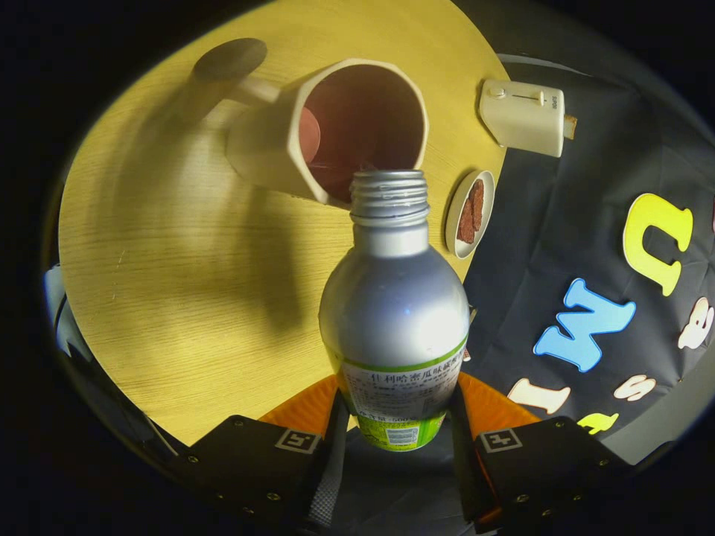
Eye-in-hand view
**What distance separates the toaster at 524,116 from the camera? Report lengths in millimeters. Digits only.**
248

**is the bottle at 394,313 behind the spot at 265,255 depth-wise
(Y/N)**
N

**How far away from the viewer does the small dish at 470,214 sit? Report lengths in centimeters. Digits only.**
43.9

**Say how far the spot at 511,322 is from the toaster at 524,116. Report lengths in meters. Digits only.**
0.653

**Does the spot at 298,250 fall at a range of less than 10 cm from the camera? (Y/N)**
N

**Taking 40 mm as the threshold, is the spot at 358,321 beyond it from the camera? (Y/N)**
Y

